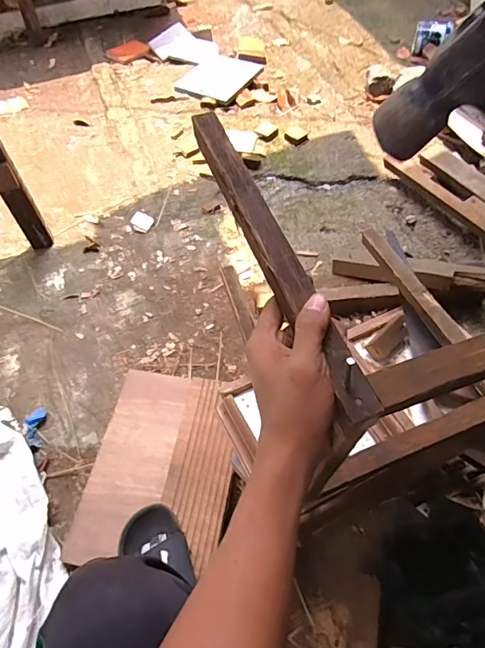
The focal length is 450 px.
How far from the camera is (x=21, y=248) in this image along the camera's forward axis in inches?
49.82

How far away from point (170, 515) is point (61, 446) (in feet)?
0.98

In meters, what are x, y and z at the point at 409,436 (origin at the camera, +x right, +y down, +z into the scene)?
(0.202, 0.136, 0.545)

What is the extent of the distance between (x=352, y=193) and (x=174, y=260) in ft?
1.84

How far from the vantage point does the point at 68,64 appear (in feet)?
6.14

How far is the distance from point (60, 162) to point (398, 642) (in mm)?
1553

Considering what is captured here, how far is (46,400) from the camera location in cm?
98.7

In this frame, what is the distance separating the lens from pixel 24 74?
1845mm

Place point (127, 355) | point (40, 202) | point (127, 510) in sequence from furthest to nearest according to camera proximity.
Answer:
point (40, 202) > point (127, 355) > point (127, 510)

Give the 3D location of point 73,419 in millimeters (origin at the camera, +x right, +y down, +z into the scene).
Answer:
(-360, 204, 960)

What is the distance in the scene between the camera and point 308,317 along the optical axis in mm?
324

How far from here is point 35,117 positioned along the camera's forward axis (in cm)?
166.3

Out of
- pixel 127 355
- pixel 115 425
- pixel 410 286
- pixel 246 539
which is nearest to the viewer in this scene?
pixel 246 539

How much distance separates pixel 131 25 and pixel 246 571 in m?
2.35

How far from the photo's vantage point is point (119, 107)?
165.2 cm

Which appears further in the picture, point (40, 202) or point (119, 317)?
point (40, 202)

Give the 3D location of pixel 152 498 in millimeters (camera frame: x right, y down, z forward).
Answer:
(-166, 320, 828)

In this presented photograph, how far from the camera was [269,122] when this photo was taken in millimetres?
1525

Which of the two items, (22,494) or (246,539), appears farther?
(22,494)

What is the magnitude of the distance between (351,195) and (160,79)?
940 millimetres

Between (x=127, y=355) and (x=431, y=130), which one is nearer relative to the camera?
(x=431, y=130)

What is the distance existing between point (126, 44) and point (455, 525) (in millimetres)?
2092

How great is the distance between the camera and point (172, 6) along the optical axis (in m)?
2.13
